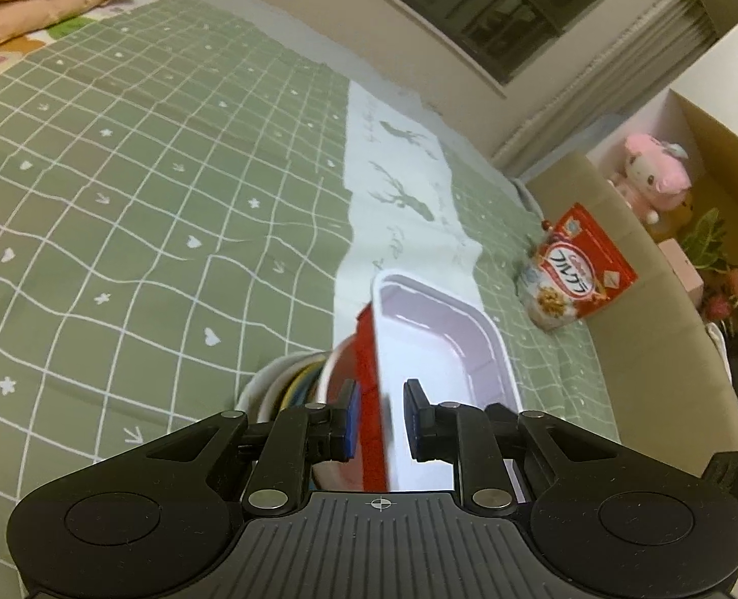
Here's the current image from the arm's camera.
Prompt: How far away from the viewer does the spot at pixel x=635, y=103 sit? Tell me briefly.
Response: Close to 158.4 centimetres.

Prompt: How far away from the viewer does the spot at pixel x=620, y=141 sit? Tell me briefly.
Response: Close to 124.2 centimetres.

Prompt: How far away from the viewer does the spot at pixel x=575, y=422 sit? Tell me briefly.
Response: Close to 63.9 centimetres.

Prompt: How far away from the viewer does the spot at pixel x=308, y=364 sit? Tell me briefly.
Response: Close to 27.0 centimetres.

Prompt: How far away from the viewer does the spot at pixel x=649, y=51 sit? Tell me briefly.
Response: Close to 138.7 centimetres.

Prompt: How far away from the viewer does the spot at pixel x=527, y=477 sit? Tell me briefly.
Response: Close to 7.6 centimetres.

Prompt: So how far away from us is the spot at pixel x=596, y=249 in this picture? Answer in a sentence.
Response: I'd say 69.9 centimetres.

